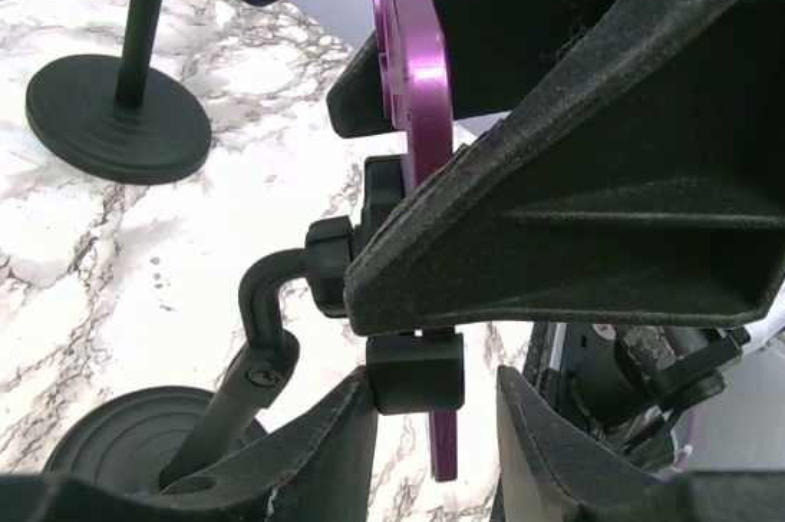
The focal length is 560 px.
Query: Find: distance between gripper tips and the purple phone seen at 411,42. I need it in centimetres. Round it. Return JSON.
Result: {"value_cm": 9}
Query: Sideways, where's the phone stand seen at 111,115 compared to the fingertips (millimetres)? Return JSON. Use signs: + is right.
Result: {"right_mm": -230}
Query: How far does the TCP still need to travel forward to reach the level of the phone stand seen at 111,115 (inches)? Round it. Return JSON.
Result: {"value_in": 10}
